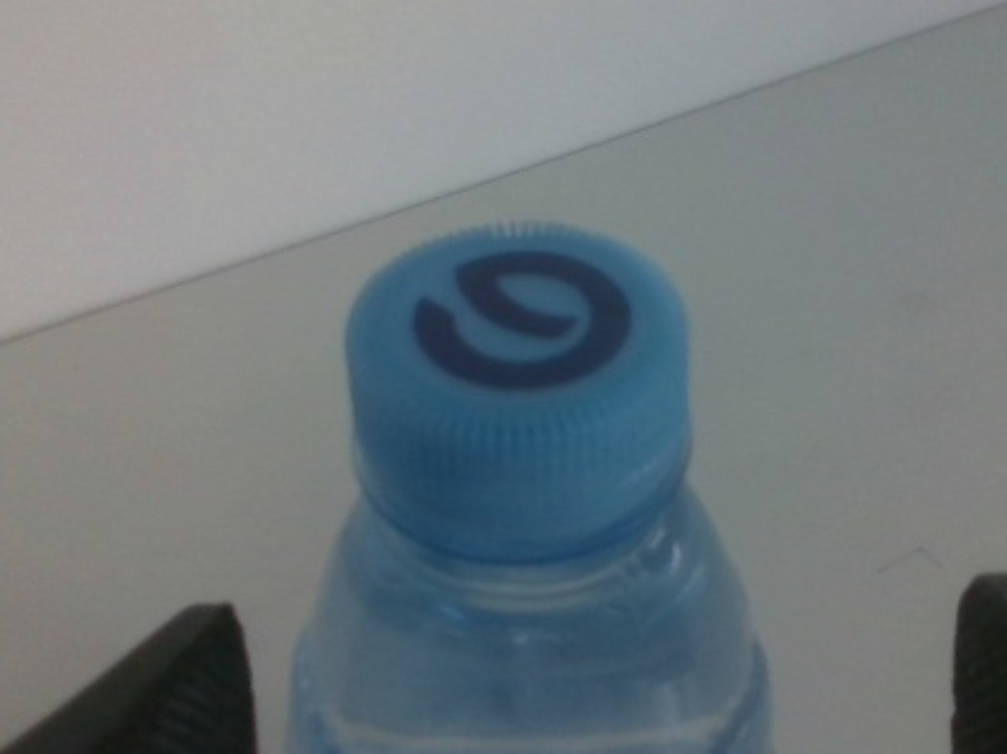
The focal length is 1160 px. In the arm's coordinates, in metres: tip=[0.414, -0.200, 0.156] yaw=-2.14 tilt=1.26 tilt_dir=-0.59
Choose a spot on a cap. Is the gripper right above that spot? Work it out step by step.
Cap: at (517, 382)
Going straight down, the gripper lands: below the image
Error right in the image ≈ -0.012 m
Error up in the image ≈ 0.201 m
Image right, in the arm's axes = (cos(yaw), sin(yaw)) = (cos(-2.14), sin(-2.14)) = (-0.539, -0.842)
Image up, in the arm's axes = (-sin(yaw), cos(yaw)) = (0.842, -0.539)
Move = error right × image right + error up × image up = -0.012 × (-0.539, -0.842) + 0.201 × (0.842, -0.539) = (0.176, -0.098) m
New position = tip + move = (0.414, -0.200) + (0.176, -0.098) = (0.590, -0.298) m
Distance to move = √(0.176² + (-0.098)²) = 0.201 m
Lined up (within 0.02 m)? 0.201 ≥ 0.02, so no
